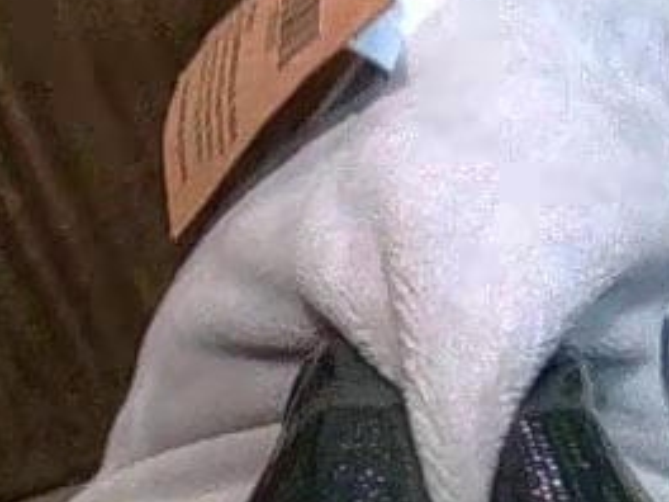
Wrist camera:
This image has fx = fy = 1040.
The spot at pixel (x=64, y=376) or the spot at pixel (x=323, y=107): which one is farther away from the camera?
spot at pixel (x=64, y=376)
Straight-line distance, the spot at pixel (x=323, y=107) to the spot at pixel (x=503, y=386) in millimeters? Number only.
74
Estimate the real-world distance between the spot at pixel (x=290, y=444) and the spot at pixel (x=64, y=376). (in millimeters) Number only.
655
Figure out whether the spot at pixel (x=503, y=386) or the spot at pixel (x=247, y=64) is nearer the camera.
spot at pixel (x=503, y=386)
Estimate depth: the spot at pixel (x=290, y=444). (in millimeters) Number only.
75
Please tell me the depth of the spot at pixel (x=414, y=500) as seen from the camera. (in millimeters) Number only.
70
